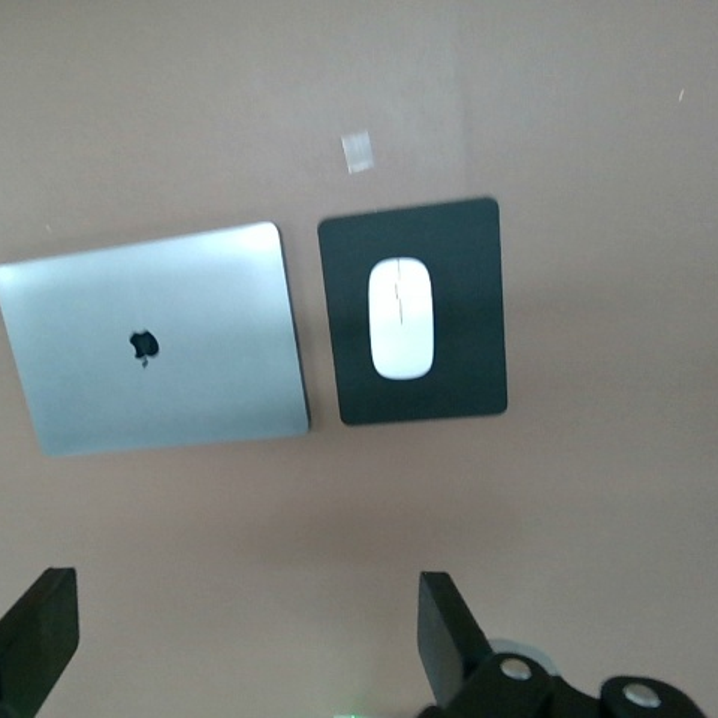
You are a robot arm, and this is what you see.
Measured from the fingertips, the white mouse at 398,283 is 16.5 inches away.
